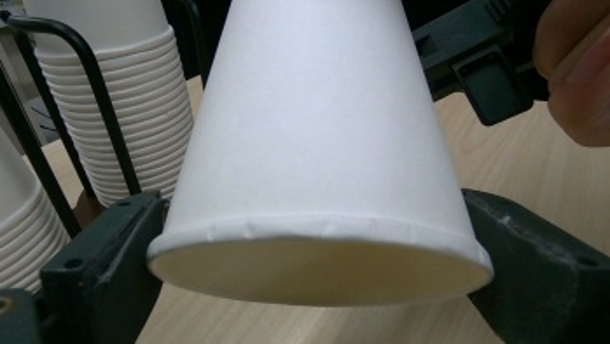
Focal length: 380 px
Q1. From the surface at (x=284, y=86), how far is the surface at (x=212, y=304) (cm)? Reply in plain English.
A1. They're about 14.7 centimetres apart.

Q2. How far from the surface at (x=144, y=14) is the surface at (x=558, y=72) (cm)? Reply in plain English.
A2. Approximately 18.5 centimetres.

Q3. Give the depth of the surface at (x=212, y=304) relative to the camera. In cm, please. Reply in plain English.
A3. Its depth is about 18.6 centimetres.

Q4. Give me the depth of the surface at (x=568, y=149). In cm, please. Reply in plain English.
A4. The camera is 30.6 centimetres from the surface at (x=568, y=149).

